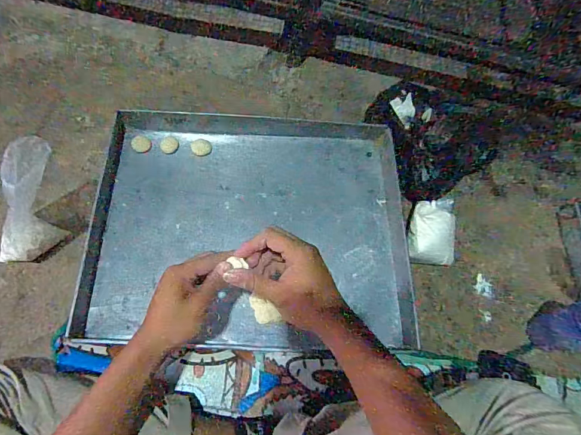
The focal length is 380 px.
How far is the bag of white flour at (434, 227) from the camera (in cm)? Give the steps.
Edge pixels: (445, 197), (444, 266)
Real size ≈ 12.0 cm
Size in the image = sqrt((445 - 444)^2 + (266 - 197)^2) = 69 px
Distance = focal length * real size / size in the image = 380 * 12.0 / 69 = 66.1 cm
